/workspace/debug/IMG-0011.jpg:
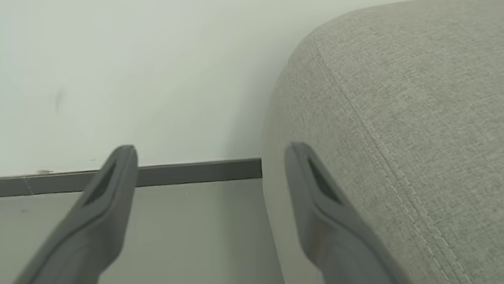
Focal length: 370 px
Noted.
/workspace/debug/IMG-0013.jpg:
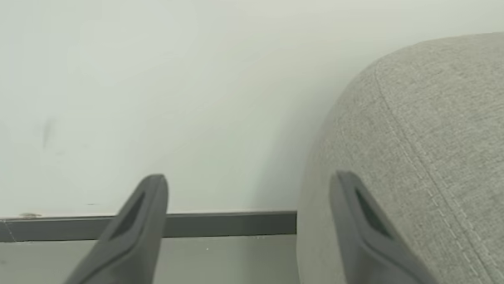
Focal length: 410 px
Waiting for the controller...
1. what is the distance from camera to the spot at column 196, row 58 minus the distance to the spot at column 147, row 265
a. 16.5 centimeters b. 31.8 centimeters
b.
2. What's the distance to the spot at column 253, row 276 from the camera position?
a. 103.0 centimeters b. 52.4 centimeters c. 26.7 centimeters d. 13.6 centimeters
b.
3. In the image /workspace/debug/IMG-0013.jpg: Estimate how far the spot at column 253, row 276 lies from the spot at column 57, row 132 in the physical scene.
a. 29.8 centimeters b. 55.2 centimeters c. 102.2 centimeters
a.
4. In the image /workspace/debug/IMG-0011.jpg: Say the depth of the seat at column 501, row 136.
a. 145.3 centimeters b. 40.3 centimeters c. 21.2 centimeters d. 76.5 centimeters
c.
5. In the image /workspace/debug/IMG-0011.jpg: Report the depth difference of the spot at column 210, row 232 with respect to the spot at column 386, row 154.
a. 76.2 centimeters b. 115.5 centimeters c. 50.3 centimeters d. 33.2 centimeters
d.
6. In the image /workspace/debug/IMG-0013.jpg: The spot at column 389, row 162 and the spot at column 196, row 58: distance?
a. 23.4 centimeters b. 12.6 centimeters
a.
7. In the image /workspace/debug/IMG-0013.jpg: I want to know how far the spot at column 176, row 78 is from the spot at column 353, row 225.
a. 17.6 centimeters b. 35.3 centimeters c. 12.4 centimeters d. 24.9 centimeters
b.
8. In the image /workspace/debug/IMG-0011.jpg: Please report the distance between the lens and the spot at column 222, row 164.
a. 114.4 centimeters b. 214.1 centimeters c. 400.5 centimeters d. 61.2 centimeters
d.
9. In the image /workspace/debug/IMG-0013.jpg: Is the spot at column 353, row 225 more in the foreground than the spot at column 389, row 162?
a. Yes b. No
a.
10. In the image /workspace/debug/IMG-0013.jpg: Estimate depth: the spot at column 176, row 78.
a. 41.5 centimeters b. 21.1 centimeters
a.
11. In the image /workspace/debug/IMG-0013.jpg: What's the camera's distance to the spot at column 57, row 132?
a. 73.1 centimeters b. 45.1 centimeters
b.
